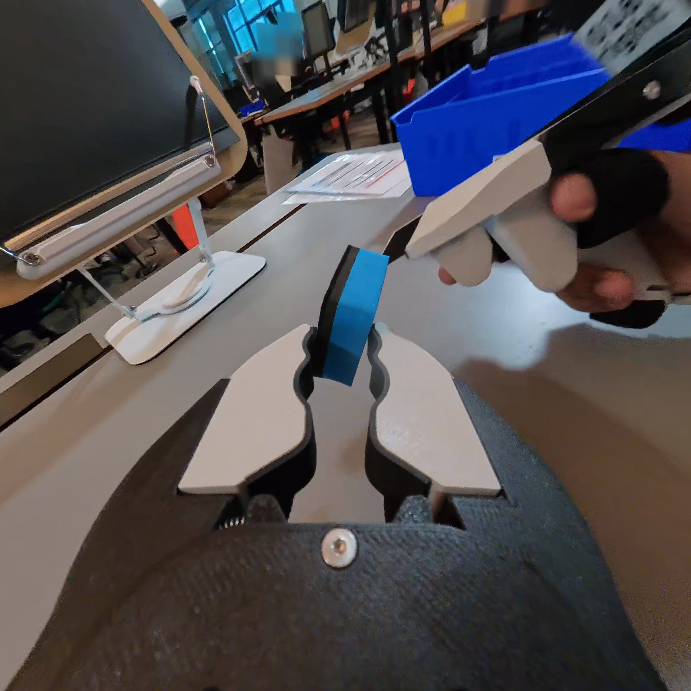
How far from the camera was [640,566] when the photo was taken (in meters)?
0.121

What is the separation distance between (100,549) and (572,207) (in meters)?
0.168

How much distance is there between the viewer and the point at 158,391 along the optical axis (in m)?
0.305

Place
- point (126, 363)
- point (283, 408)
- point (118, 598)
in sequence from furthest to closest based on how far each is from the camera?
point (126, 363) > point (283, 408) > point (118, 598)

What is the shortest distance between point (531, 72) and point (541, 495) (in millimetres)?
572

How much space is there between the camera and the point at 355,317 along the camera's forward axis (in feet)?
0.375

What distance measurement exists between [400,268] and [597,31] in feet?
0.652

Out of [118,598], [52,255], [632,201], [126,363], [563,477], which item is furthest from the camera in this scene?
[126,363]

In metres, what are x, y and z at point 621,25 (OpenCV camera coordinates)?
(0.128, -0.149, 0.138)

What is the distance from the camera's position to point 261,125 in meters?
2.490

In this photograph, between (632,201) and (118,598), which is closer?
(118,598)

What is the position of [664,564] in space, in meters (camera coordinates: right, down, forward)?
(0.128, 0.088, 0.119)

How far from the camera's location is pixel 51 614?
0.598 ft

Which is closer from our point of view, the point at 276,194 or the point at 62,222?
the point at 62,222

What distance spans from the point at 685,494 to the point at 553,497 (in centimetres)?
13.3

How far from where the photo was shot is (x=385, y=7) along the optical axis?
84.0 cm

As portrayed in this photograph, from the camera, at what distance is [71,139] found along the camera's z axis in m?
0.269

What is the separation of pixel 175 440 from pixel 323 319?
0.064 meters

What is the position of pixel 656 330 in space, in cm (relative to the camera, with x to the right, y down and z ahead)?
(19.5, -0.9, 18.6)

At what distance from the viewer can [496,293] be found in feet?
0.823

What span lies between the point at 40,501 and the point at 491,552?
0.361 metres

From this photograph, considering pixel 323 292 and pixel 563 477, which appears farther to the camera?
pixel 323 292

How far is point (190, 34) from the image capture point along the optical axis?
4955 millimetres
